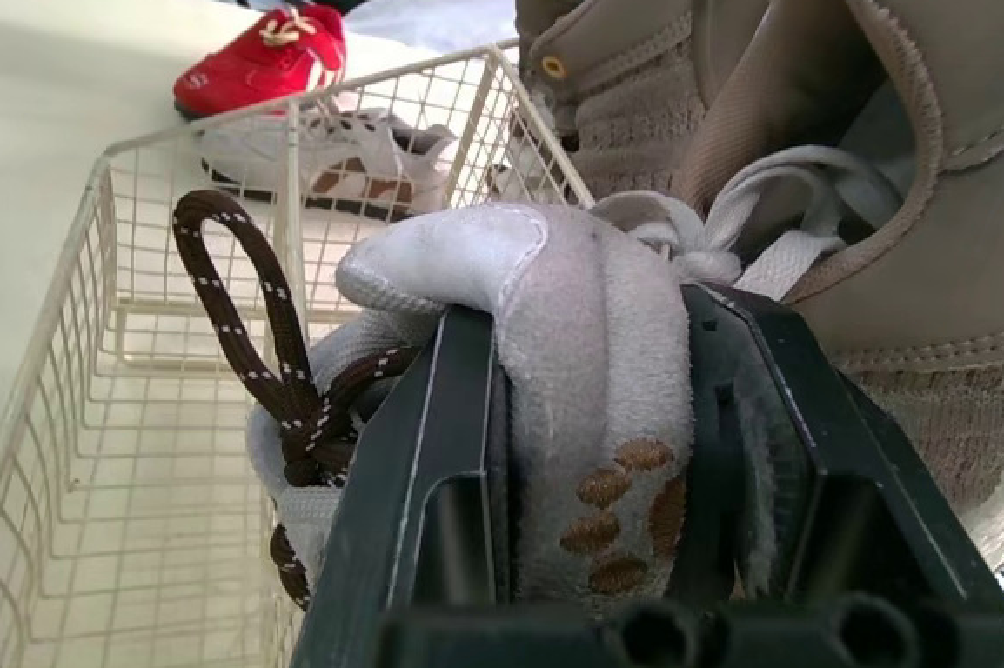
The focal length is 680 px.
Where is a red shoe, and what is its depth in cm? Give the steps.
Location: (293, 53)
Edge pixels: (178, 79), (344, 38)
Span in the image = sqrt((344 - 178)**2 + (79 - 38)**2) = 171 px
Actual span ~ 13.5 cm
Distance = focal length * actual span / span in the image = 680 * 13.5 / 171 = 53.7 cm
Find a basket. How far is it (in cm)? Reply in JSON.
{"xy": [138, 585], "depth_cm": 24.4}
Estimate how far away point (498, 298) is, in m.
0.070
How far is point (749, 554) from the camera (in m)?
0.067
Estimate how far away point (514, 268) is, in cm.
7.1
